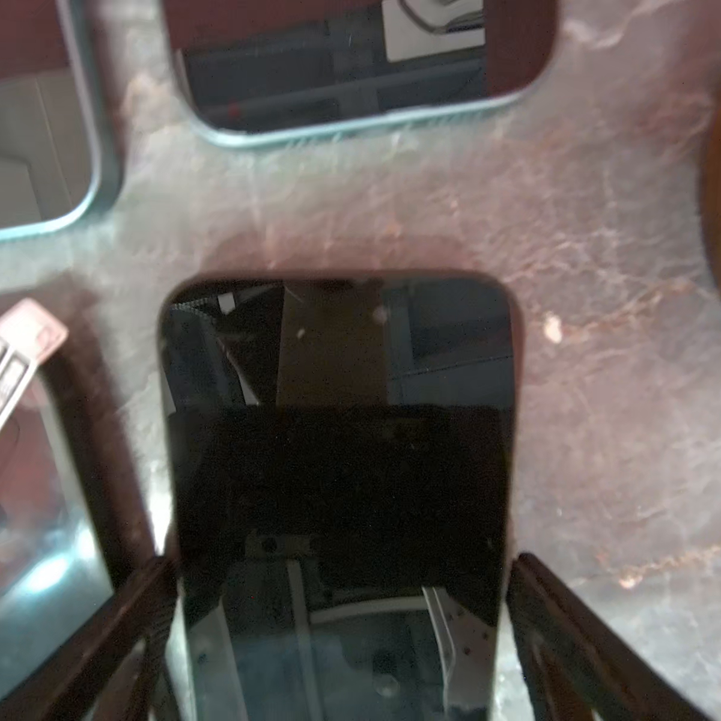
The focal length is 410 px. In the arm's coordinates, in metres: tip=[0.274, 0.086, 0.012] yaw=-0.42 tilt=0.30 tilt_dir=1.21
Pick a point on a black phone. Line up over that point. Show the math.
Black phone: at (337, 375)
Spot straight below the gripper: (331, 581)
Error right in the image ~ 0.001 m
Error up in the image ~ 0.047 m
Image right, in the arm's axes = (cos(yaw), sin(yaw)) = (cos(-0.42), sin(-0.42)) = (0.913, -0.408)
Image up, in the arm's axes = (-sin(yaw), cos(yaw)) = (0.408, 0.913)
Move = error right * image right + error up * image up = 0.001 * (0.913, -0.408) + 0.047 * (0.408, 0.913) = (0.020, 0.043) m
New position = tip + move = (0.274, 0.086) + (0.020, 0.043) = (0.294, 0.129) m
Length of the move = sqrt(0.020**2 + 0.043**2) = 0.047 m
Already lined up (within 0.02 m)? 0.047 >= 0.02, so no
